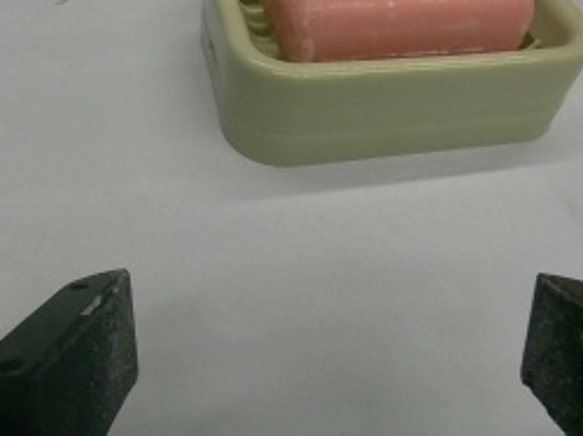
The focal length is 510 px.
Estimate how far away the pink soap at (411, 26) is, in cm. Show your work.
Actual span ≈ 7.7 cm
Opposite edges: (274, 26), (528, 26)
Span in the image = 528 - 274 = 254 px
Distance from the camera = focal length × actual span / span in the image = 510 × 7.7 / 254 = 15.5 cm
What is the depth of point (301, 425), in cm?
12.1
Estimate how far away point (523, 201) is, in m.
0.166
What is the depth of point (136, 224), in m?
0.146
